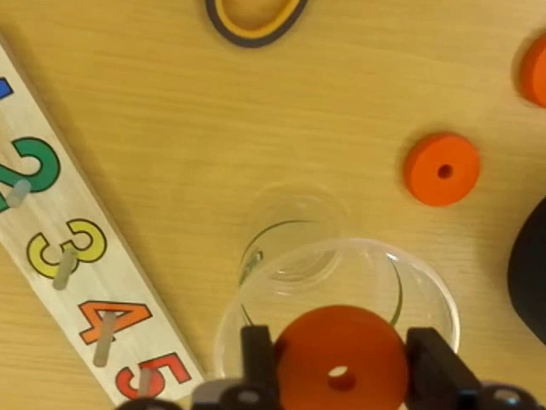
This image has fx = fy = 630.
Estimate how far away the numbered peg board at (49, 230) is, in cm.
32.4
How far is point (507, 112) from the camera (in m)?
0.311
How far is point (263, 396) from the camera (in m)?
0.126
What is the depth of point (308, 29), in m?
0.287
